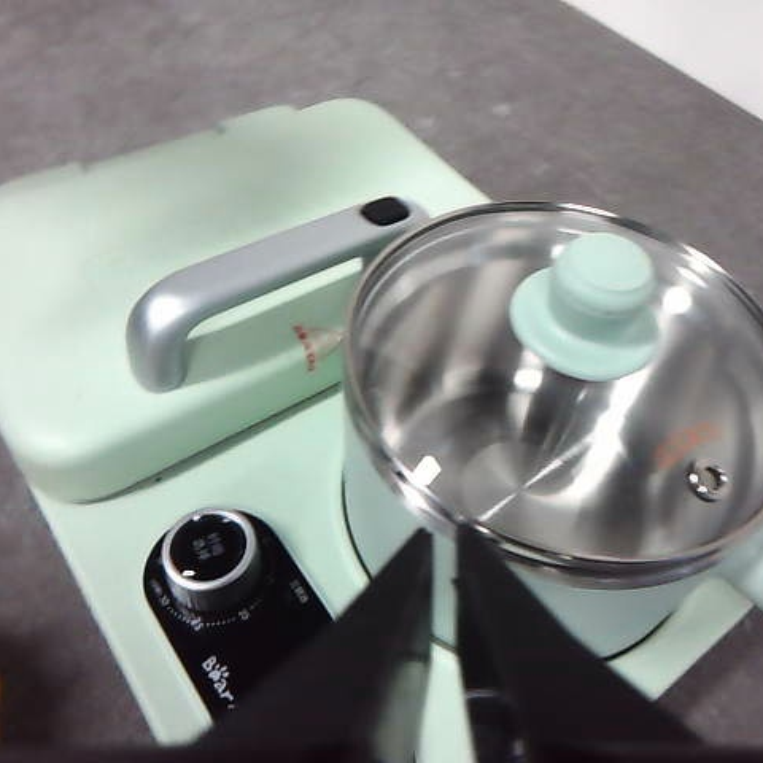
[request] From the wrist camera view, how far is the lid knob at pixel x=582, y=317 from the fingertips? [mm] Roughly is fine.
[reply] 111
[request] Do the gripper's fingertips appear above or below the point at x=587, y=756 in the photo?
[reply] above
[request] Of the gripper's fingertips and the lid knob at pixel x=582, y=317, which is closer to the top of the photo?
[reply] the lid knob at pixel x=582, y=317
